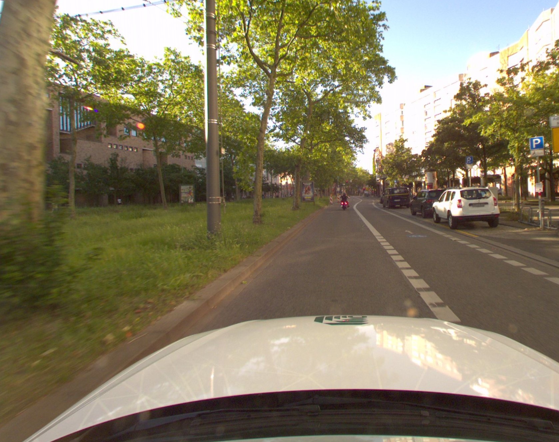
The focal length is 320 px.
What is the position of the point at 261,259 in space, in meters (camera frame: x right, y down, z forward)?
(-0.33, 0.81, 7.41)

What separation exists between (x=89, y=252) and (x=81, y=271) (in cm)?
22

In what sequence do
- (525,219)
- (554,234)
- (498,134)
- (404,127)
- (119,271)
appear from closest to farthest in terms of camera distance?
(119,271), (554,234), (525,219), (498,134), (404,127)

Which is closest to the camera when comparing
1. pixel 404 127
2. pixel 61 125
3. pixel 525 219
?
pixel 525 219

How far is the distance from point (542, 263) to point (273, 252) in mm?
6105

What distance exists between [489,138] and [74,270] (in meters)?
20.7

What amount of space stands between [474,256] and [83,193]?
2452 inches

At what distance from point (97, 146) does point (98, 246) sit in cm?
7004

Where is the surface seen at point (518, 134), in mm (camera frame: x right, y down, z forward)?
(9785, -3416, 11444)

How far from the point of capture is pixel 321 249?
860 cm

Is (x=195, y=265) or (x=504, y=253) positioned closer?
(x=195, y=265)

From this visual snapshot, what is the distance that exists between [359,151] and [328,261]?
94.7ft

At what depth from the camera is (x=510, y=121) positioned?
11.6 m

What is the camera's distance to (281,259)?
25.1 feet

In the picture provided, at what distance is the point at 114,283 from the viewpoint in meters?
5.16

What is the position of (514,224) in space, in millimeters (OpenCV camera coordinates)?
(8996, 194, 10981)

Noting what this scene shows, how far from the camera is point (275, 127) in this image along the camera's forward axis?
110 feet

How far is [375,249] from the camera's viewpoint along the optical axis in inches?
322

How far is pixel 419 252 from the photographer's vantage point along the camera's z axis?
295 inches

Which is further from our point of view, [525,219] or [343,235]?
[525,219]

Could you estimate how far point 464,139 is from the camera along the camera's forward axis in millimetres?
18768

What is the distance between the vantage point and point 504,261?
6.18m
